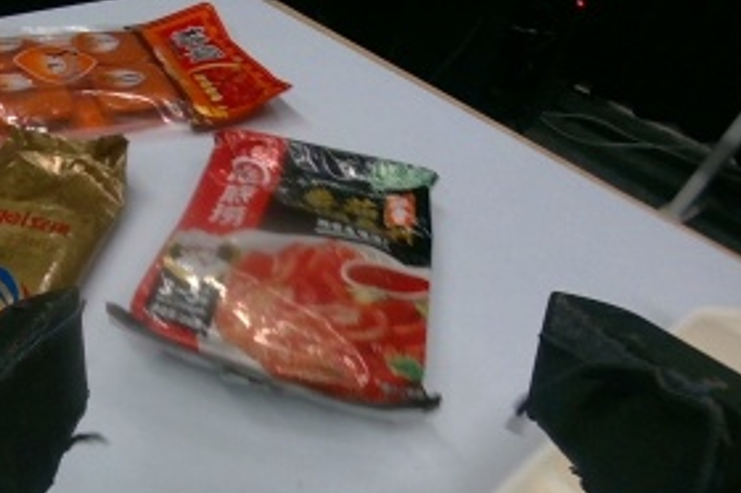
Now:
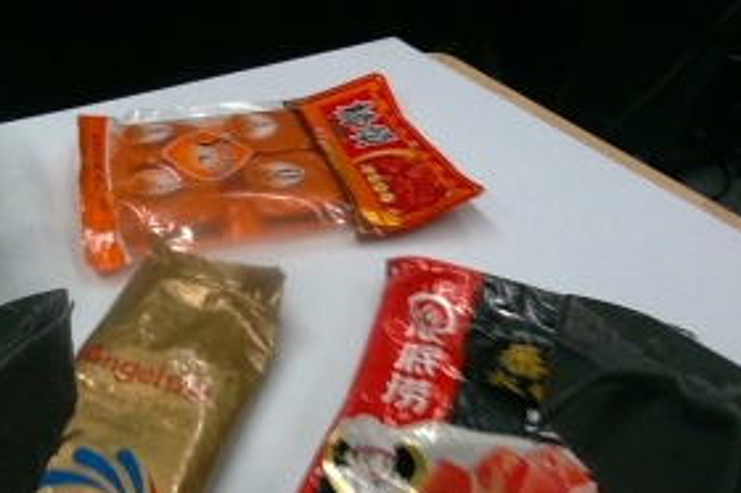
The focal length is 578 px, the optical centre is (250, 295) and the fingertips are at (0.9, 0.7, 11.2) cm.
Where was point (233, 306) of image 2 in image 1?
[86, 172]
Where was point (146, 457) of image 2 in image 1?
[18, 271]
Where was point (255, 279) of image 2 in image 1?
[103, 149]
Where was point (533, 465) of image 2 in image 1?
[318, 249]
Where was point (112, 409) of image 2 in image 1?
out of view
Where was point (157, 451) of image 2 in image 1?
[27, 268]
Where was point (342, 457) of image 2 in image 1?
[178, 253]
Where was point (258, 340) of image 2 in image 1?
[109, 195]
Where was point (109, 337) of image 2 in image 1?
out of view
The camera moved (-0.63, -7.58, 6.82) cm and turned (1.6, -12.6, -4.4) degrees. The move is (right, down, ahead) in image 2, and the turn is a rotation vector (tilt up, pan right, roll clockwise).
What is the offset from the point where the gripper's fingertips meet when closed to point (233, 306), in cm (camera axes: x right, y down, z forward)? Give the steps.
In image 1: (86, 172)
Lens distortion: small
Without the rotation = (86, 172) rotated by (-1.6, 12.6, 4.4) degrees = (226, 186)
Shift in y = 186 − 306 = -120 px
Pixels from centre = 186 − 295 = -109 px
Depth = (focal length × move down − pixels from centre × move ahead) ÷ shift = (578 × (-7.58) − (-109) × 6.82) ÷ (-120) = (-4381.24 − (-743.38)) ÷ (-120) = -3637.86 ÷ (-120) = 30.3 cm
Right of the camera = (x − centre x) × depth ÷ focal length = (233 − 250) × 30.3 ÷ 578 = -0.9 cm
Down from the camera = (y − centre y) × depth ÷ focal length = (306 − 295) × 30.3 ÷ 578 = 0.6 cm
From the fingertips = (right, down, depth) − fingertips = (-0.9, 0.6, 30.3) − (0.9, 0.7, 11.2) = (-1.8, -0.1, 19.1) cm
Between the fingers? no
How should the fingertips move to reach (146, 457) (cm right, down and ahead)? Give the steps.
In image 1: (18, 271)
Lens distortion: small
Without the rotation = (18, 271) rotated by (-1.6, 12.6, 4.4) degrees = (157, 276)
Shift in y = 276 − 457 = -181 px
Pixels from centre = 276 − 295 = -19 px
Depth = (focal length × move down − pixels from centre × move ahead) ÷ shift = (578 × (-7.58) − (-19) × 6.82) ÷ (-181) = (-4381.24 − (-129.58)) ÷ (-181) = -4251.66 ÷ (-181) = 23.5 cm
Right of the camera = (x − centre x) × depth ÷ focal length = (146 − 250) × 23.5 ÷ 578 = -4.2 cm
Down from the camera = (y − centre y) × depth ÷ focal length = (457 − 295) × 23.5 ÷ 578 = 6.6 cm
From the fingertips = (right, down, depth) − fingertips = (-4.2, 6.6, 23.5) − (0.9, 0.7, 11.2) = (-5.1, 5.9, 12.3) cm
Between the fingers? no
